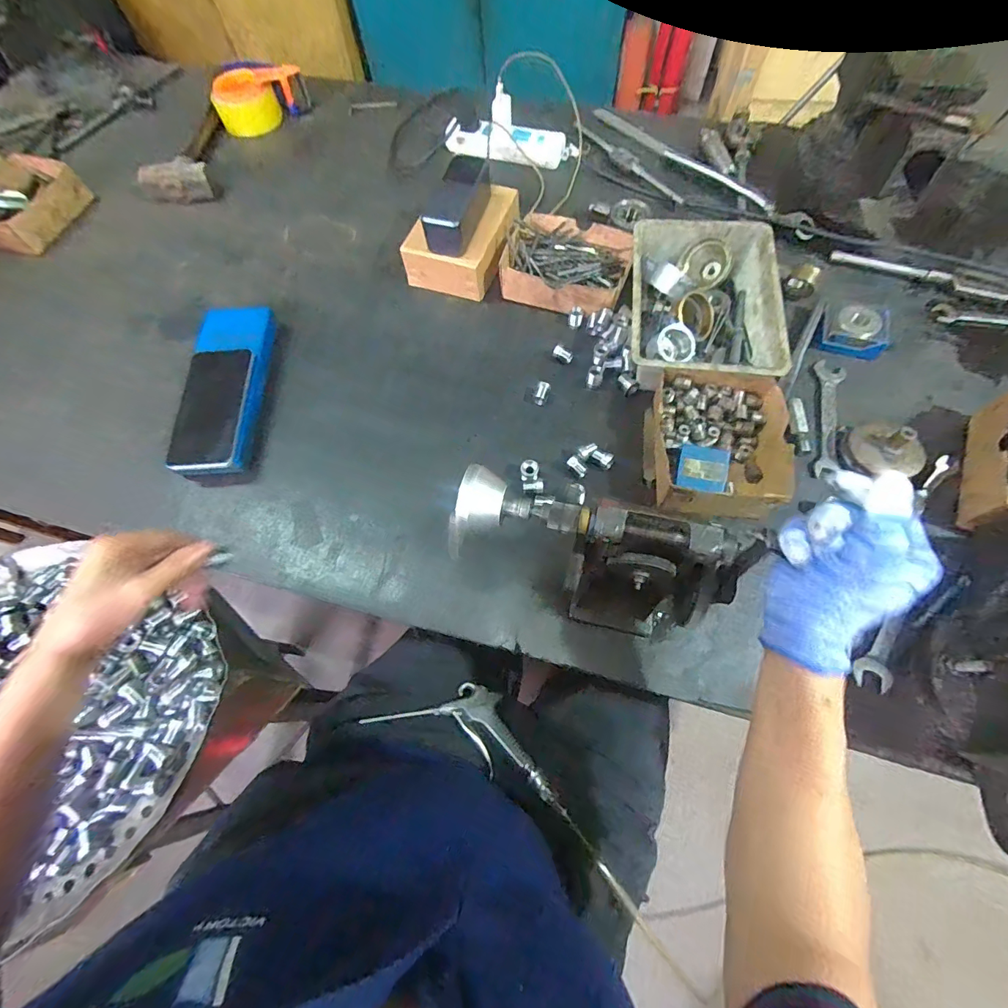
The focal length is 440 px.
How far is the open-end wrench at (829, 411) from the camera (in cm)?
53.8
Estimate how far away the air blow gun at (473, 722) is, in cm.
53.9
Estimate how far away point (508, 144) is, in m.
0.739
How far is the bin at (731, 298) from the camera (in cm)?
56.8
